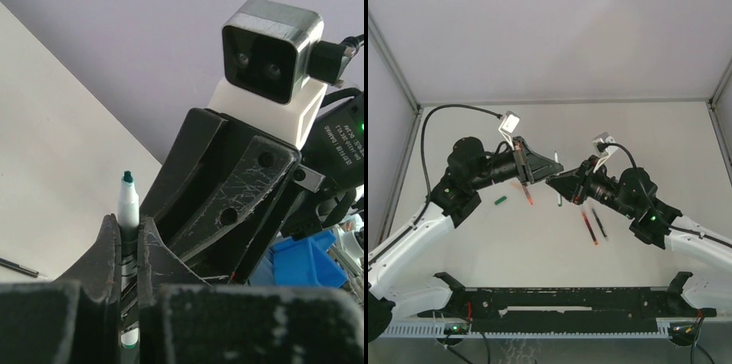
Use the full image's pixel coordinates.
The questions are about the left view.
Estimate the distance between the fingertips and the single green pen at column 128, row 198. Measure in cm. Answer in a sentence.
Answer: The gap from the gripper tips to the single green pen at column 128, row 198 is around 3 cm.
